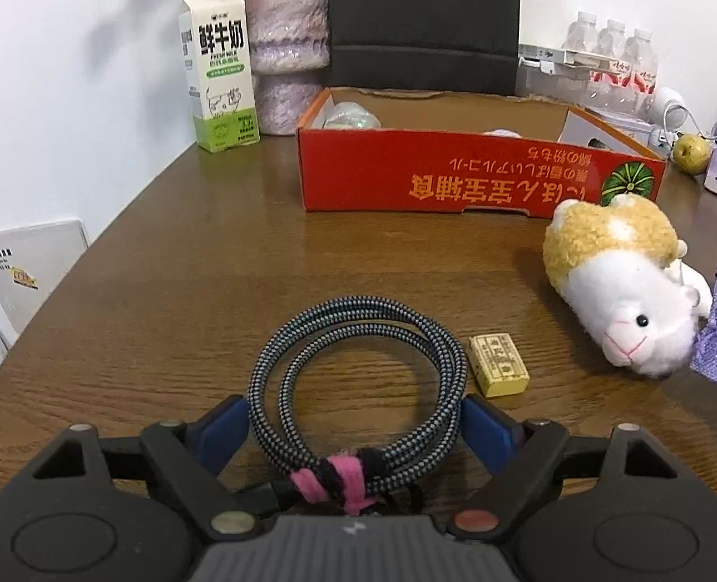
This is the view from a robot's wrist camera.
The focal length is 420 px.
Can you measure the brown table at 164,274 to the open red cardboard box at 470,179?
243 mm
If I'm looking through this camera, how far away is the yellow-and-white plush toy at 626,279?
180 mm
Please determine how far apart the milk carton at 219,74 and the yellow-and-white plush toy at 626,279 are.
490 mm
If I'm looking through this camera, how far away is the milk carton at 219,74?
450 mm
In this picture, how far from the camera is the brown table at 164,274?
273 mm
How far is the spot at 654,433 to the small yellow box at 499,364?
90 mm
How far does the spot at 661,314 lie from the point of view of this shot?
163 mm
